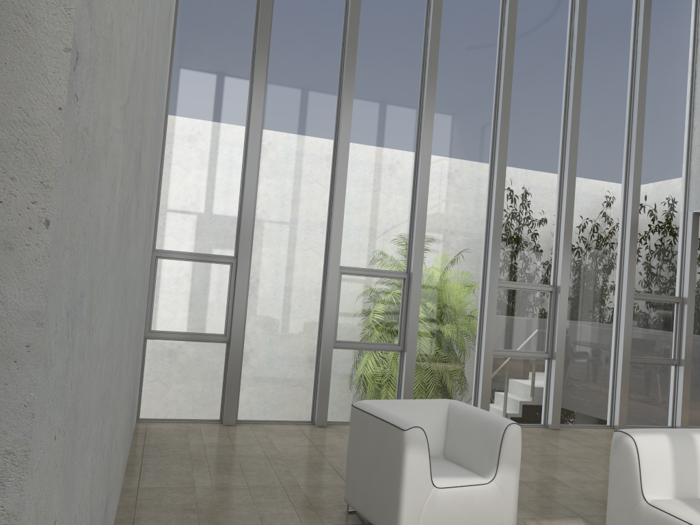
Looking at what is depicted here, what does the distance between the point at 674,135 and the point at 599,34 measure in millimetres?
1595

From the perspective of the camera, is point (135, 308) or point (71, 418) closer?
point (71, 418)

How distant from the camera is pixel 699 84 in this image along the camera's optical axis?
7562mm

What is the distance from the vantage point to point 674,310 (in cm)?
753

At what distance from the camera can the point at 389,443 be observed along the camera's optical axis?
131 inches

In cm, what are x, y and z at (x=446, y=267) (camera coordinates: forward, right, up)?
(664, 105, -6)

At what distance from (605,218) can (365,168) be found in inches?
120

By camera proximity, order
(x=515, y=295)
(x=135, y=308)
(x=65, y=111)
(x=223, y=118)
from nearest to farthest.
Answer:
(x=65, y=111)
(x=135, y=308)
(x=223, y=118)
(x=515, y=295)

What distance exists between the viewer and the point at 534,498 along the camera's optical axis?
438cm

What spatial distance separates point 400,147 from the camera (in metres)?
6.51

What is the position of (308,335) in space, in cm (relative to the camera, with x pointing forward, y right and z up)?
(618, -42, -75)

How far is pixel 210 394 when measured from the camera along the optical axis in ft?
19.3

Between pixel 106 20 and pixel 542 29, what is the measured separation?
22.3 ft

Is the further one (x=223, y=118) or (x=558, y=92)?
(x=558, y=92)

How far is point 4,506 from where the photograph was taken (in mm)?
849

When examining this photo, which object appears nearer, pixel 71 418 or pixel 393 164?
pixel 71 418

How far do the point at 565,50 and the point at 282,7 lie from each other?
3366 mm

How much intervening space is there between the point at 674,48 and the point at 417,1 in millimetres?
3481

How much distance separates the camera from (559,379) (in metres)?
6.89

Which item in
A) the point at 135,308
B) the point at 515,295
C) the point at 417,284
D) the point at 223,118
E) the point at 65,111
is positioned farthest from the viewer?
the point at 515,295

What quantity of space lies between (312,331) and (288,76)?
260cm

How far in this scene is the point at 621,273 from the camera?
727 cm

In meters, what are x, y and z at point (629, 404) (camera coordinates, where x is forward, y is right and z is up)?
(7.30, 3.36, -1.71)
